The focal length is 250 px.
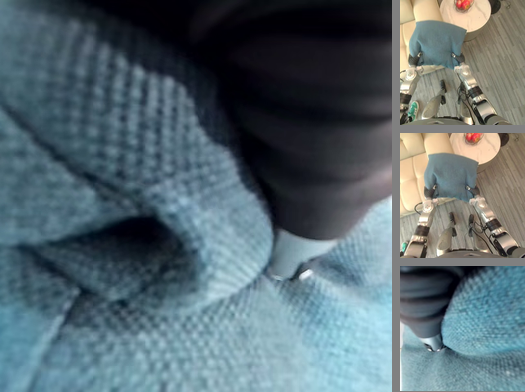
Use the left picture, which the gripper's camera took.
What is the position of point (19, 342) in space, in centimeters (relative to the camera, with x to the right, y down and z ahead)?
(-4.1, 3.4, 5.8)

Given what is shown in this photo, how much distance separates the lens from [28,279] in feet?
0.210

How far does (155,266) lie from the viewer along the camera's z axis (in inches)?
2.60

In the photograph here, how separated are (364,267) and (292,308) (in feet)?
0.105

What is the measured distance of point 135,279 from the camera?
0.066 meters

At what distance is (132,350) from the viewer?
0.060m

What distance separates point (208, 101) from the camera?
62 mm

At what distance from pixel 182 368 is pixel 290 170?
0.187 feet

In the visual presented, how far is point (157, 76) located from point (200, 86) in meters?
0.010

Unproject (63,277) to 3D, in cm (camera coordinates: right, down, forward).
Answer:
(-3.5, 2.1, 6.5)

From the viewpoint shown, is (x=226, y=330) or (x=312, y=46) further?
(x=226, y=330)

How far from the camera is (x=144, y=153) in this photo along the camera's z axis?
58 mm

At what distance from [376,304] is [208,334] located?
70 millimetres

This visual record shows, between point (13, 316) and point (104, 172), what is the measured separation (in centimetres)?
4.2

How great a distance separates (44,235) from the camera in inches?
2.46

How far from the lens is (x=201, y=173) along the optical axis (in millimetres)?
63

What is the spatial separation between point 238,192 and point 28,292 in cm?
5.9

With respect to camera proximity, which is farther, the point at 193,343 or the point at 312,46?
the point at 193,343

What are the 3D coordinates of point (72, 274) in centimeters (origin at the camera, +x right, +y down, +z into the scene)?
(-3.2, 2.1, 6.5)

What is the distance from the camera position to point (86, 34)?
5.3 cm
